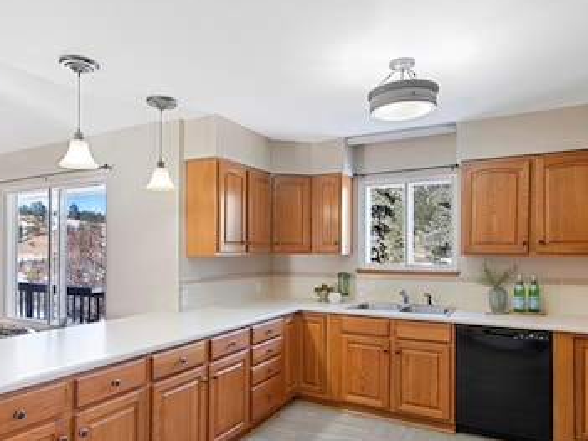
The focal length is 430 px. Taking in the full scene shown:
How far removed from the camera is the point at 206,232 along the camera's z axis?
11.1 feet

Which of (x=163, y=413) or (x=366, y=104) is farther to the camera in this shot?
(x=366, y=104)

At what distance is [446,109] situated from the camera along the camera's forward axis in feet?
11.2

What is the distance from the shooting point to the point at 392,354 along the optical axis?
11.1 feet

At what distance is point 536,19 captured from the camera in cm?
211

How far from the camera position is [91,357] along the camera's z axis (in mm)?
1883

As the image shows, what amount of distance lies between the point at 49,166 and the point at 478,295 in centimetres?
425

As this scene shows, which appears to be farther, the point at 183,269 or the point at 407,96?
the point at 183,269

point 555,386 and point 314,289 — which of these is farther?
point 314,289

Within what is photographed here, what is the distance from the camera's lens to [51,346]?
2091mm

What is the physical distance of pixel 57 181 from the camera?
4119 mm

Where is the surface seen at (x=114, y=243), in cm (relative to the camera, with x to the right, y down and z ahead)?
(-162, 22, 373)

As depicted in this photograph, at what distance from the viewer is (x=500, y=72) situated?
2.75 metres

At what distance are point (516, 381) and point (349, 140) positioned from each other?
244 centimetres

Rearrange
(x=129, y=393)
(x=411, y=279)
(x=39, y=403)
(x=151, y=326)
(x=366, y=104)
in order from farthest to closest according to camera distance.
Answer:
(x=411, y=279), (x=366, y=104), (x=151, y=326), (x=129, y=393), (x=39, y=403)

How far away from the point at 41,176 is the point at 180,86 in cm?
231

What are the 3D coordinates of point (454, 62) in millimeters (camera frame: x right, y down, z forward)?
(918, -904, 2586)

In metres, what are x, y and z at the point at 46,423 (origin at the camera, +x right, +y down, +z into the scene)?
(-1.03, 0.84, 1.67)

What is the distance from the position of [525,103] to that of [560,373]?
6.30 feet

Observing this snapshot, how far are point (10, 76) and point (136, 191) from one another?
1225mm

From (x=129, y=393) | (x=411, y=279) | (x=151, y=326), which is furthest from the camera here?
(x=411, y=279)

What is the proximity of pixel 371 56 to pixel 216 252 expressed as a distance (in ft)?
5.97

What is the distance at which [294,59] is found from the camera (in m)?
2.51
